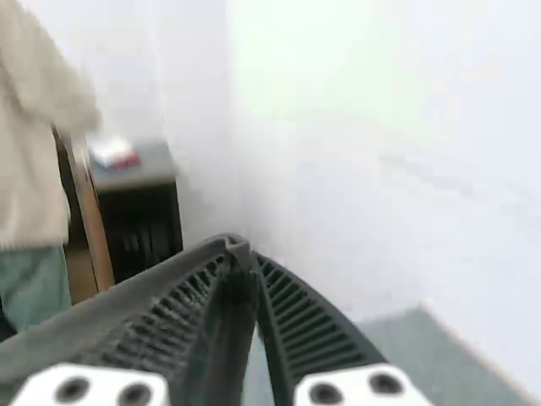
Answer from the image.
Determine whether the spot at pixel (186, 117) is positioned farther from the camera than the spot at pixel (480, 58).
yes

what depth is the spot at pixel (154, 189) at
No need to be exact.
163 cm

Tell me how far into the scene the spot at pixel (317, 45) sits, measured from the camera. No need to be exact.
73 cm

